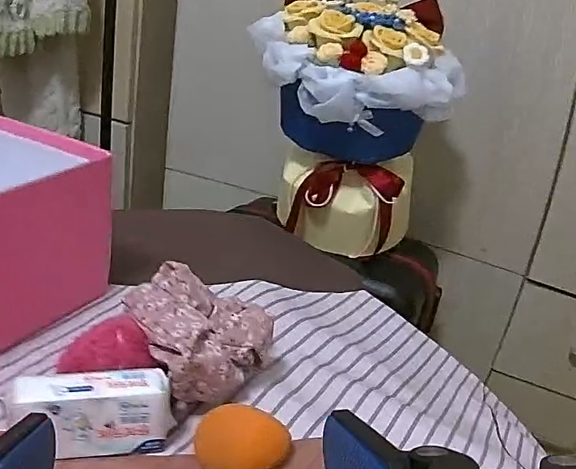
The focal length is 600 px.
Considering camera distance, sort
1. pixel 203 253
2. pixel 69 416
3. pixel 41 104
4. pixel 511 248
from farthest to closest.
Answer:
pixel 41 104 > pixel 511 248 > pixel 203 253 > pixel 69 416

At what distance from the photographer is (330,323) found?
0.477 meters

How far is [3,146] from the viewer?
446 mm

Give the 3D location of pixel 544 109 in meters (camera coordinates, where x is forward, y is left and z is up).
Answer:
(0.868, -0.404, 0.196)

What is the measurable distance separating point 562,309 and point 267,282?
2.259 feet

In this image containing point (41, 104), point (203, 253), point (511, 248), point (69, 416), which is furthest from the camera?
point (41, 104)

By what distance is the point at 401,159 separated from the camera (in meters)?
0.829

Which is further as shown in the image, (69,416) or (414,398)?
(414,398)

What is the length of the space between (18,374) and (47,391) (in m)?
0.078

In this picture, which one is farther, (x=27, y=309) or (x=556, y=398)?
(x=556, y=398)

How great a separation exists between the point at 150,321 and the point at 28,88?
1.107m

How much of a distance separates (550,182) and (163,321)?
77.5 centimetres

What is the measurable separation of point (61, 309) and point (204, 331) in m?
0.133

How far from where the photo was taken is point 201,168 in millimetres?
1139

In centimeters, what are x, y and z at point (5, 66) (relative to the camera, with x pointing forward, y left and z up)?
(120.6, 61.3, 38.8)

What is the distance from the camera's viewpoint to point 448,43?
897mm

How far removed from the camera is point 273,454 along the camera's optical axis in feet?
0.959

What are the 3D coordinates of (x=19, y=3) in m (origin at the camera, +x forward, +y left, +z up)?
(1.074, 0.522, 0.481)

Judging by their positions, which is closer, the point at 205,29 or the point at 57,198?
the point at 57,198

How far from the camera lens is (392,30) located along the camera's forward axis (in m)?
0.722

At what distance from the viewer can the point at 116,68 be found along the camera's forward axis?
126.8 centimetres

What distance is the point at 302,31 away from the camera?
732mm

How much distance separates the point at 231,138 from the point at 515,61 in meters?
0.520
